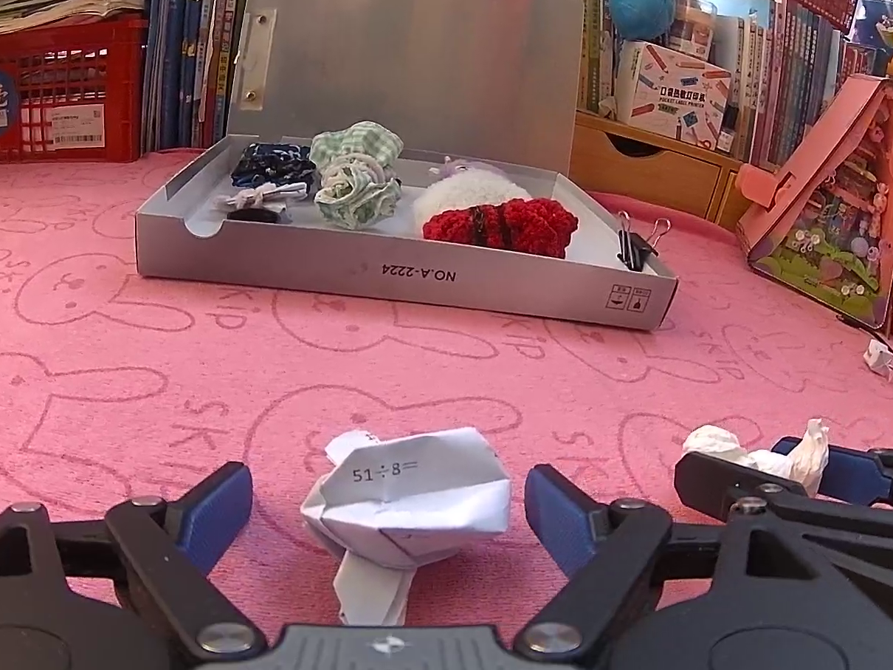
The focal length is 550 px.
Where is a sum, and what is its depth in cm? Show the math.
Pixel: (407, 496)
Opposite edges: (324, 547), (508, 477)
Size in pixels = sqrt((508 - 324)**2 + (547 - 477)**2) = 197 px
True size ~ 5.0 cm
Distance = focal length * true size / size in pixels = 550 * 5.0 / 197 = 14.0 cm
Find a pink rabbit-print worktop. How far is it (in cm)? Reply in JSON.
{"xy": [23, 360], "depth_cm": 19.7}
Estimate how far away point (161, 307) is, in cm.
24.8
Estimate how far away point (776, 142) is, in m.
0.53
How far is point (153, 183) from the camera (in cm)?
40.5
